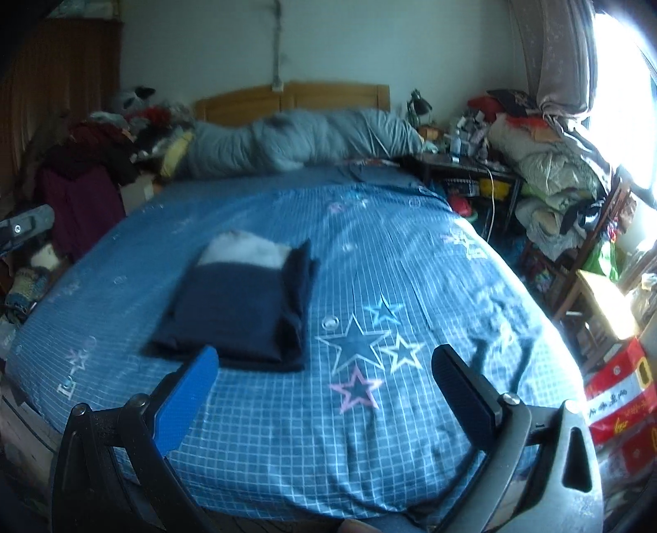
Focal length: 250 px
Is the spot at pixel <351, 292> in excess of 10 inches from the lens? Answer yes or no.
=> Yes.
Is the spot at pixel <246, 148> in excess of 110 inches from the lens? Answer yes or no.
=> No.
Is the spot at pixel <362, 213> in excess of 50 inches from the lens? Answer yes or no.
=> No.
